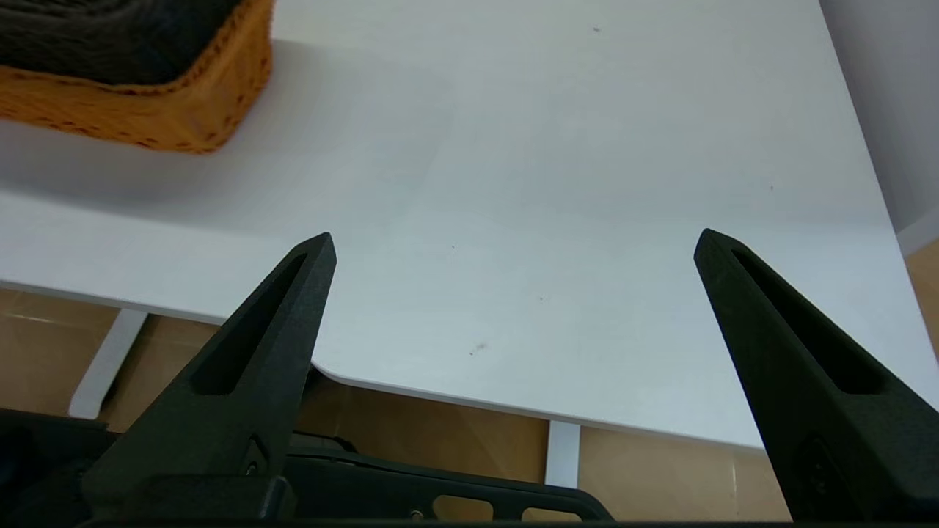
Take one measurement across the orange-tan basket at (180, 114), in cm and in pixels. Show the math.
Actual span: about 18.4 cm
Edges: (43, 126), (271, 64)
Span in the image = sqrt((271 - 43)^2 + (126 - 64)^2) = 236 px
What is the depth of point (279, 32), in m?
0.464
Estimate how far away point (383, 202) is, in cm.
36.5
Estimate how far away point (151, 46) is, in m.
0.285
